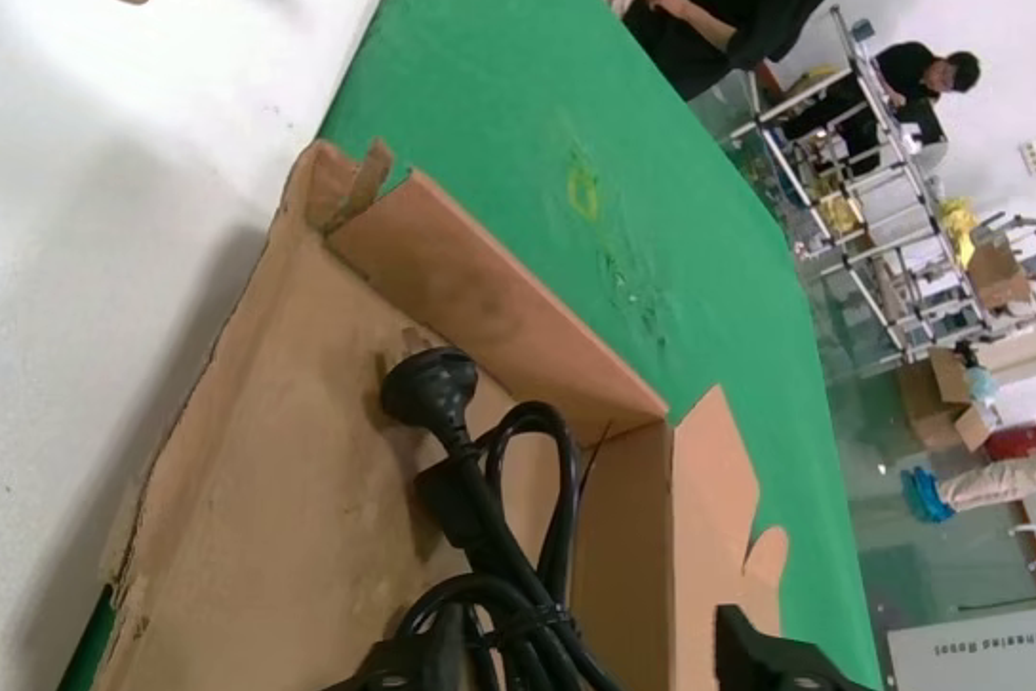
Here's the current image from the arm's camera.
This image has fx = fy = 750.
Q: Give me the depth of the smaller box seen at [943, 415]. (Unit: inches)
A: About 190.3in
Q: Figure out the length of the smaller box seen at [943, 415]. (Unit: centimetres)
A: About 60.4cm
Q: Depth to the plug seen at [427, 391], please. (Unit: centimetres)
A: About 27.1cm
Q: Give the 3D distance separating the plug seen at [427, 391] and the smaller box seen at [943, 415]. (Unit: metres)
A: About 5.305m
